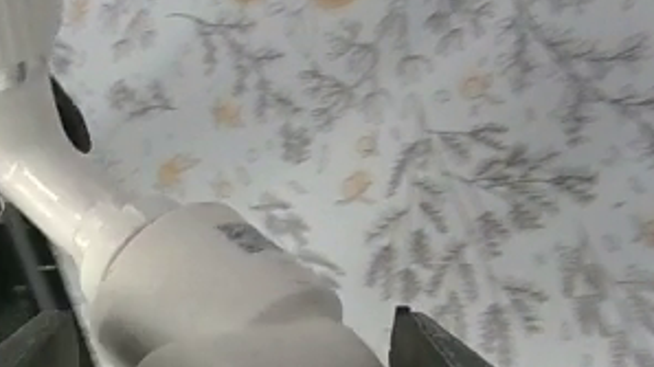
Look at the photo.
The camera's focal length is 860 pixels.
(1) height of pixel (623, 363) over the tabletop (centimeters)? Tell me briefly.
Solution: Its height is 0.0 centimeters.
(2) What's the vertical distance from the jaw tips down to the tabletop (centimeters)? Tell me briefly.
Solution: The drop is 21.6 centimeters.
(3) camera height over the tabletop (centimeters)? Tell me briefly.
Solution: It's 33.5 centimeters up.
